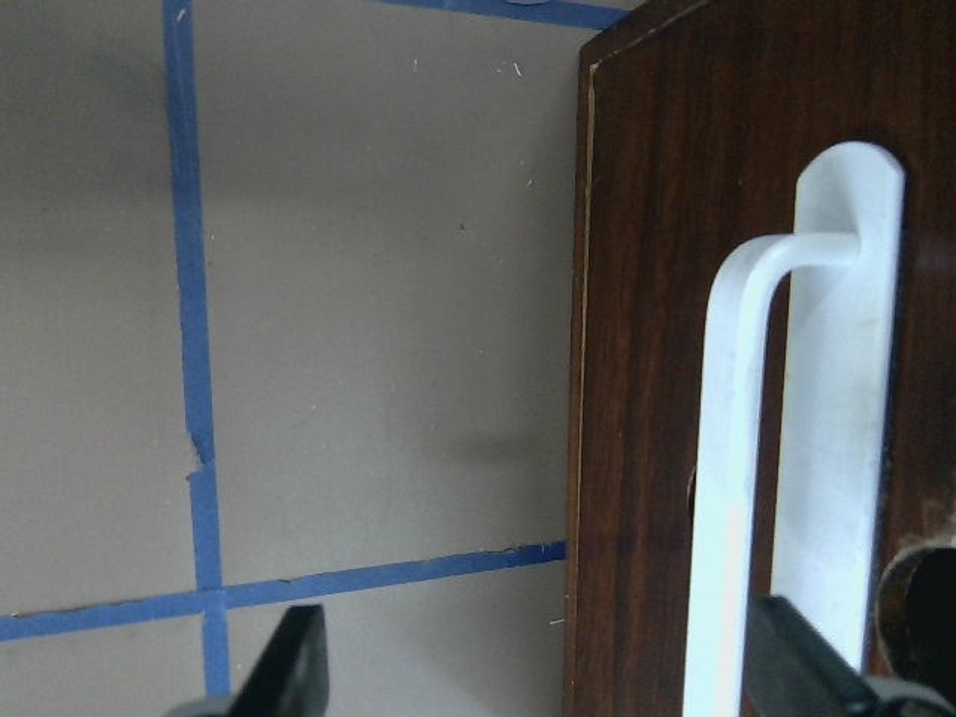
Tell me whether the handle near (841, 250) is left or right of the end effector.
right
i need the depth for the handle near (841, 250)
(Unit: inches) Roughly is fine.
6
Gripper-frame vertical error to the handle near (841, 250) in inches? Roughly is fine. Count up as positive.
3
